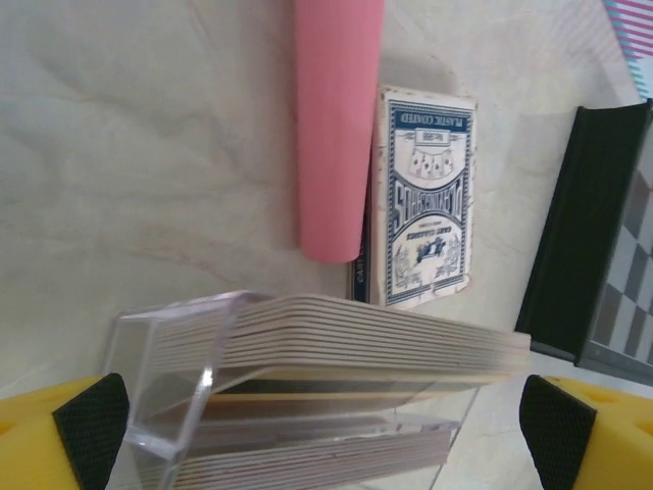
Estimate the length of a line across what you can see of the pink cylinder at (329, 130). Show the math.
Actual size ≈ 2.7 cm
Edge pixels: (295, 130), (371, 131)
Size in pixels = sqrt((371 - 295)^2 + (131 - 130)^2) = 76 px
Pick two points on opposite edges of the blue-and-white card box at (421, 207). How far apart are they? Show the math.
Actual size ≈ 9.0 cm
Edge pixels: (419, 305), (425, 93)
Size in pixels = sqrt((425 - 419)^2 + (305 - 93)^2) = 212 px
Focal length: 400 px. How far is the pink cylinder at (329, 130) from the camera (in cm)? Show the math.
Depth = focal length * actual size / size in pixels = 400 * 2.7 / 76 = 14.2 cm
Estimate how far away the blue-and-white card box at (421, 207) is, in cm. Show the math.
Depth = focal length * actual size / size in pixels = 400 * 9.0 / 212 = 17.0 cm
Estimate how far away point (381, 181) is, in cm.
15.3
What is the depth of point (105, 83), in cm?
10.9
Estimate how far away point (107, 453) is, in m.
0.086
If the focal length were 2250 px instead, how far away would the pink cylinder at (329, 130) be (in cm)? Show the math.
Depth = focal length * actual size / size in pixels = 2250 * 2.7 / 76 = 79.9 cm
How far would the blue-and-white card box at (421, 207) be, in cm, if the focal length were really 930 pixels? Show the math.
Depth = focal length * actual size / size in pixels = 930 * 9.0 / 212 = 39.5 cm
